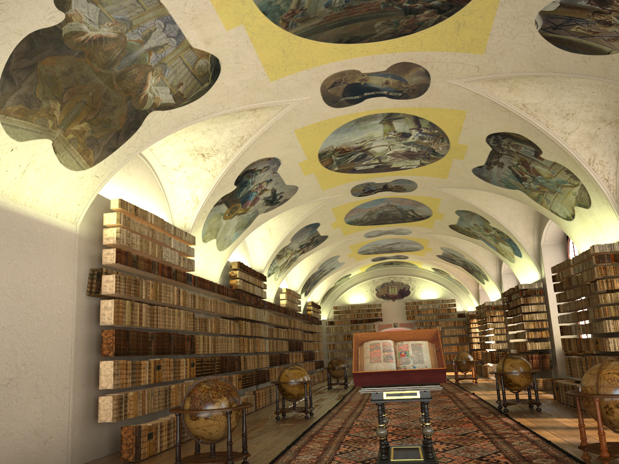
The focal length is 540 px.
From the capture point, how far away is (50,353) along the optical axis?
8.65 metres

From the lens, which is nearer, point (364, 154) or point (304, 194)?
point (364, 154)

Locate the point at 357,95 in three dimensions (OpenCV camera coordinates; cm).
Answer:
(111, -341, 1237)

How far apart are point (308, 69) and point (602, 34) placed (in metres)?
5.28

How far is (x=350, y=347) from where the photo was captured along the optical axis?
1464 inches

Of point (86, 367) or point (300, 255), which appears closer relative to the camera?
point (86, 367)

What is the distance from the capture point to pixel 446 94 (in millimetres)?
12224

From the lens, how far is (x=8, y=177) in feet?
25.8

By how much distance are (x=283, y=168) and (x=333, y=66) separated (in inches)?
189

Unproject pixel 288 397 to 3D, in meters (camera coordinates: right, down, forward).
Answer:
(-0.58, 4.18, 14.49)

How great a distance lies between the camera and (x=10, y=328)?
7805mm

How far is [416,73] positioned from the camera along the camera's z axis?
1145 cm

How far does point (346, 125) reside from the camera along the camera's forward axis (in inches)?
548

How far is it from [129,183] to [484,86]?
8.09 meters

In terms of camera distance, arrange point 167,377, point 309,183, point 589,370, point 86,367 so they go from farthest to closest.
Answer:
point 309,183 > point 167,377 > point 86,367 > point 589,370

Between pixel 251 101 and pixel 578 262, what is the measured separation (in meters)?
9.19

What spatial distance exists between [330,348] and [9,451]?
1207 inches

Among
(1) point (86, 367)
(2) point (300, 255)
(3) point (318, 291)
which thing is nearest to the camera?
(1) point (86, 367)

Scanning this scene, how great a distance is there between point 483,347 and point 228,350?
18.0 meters

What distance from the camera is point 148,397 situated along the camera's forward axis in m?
10.7

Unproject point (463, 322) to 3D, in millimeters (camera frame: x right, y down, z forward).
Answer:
(10429, 5440, 36331)

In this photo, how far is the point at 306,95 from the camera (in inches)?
471
